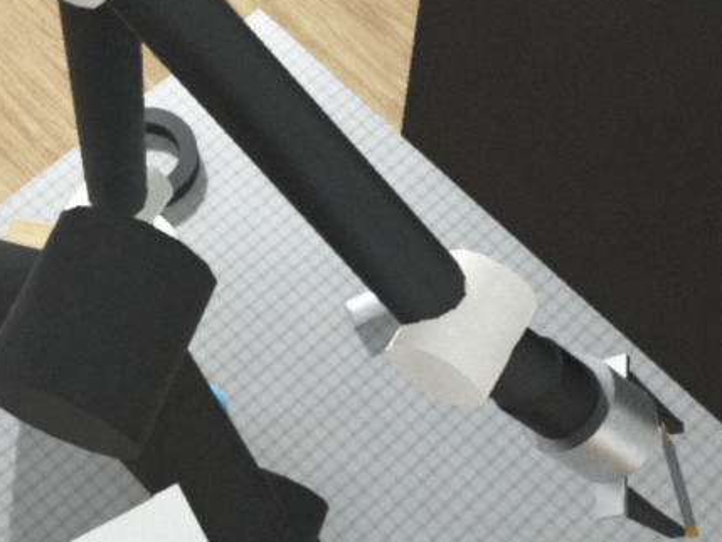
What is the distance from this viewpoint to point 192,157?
127.4cm

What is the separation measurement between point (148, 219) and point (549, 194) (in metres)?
0.84

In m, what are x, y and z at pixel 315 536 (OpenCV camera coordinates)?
(-0.038, 0.217, 0.992)

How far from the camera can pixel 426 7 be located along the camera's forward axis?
172.4 cm

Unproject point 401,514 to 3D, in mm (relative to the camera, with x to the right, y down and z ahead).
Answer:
(38, 230, 1151)

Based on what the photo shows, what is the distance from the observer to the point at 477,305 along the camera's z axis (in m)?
0.79

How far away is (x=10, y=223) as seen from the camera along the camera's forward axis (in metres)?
1.21

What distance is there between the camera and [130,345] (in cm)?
59.5

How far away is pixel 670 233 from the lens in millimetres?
1633

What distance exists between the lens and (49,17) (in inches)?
91.91

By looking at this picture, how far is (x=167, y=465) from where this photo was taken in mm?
719
